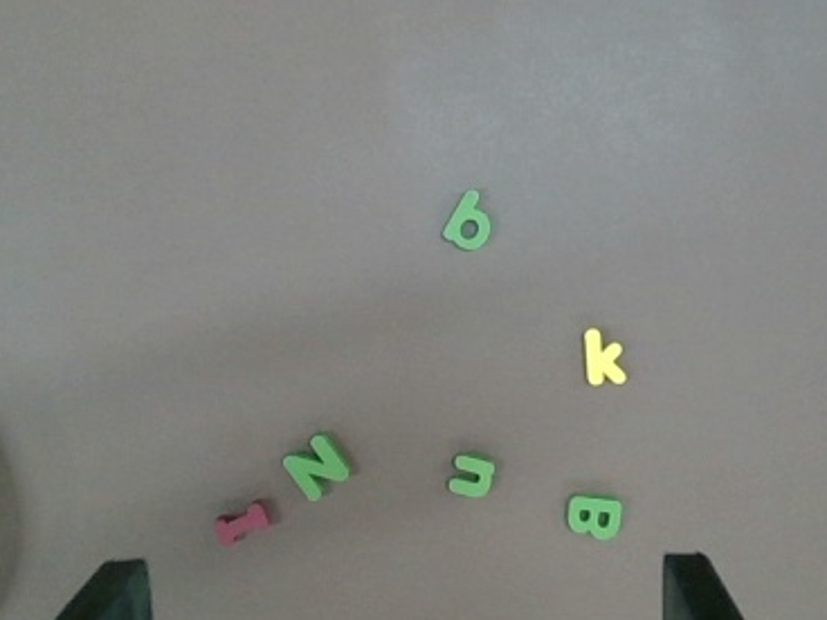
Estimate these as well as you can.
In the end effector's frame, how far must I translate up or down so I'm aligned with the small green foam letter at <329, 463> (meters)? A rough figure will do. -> down 0.11 meters
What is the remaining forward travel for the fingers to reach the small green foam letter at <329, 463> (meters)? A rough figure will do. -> 0.34 meters
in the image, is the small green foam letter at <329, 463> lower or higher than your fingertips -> higher
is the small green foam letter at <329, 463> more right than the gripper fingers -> no
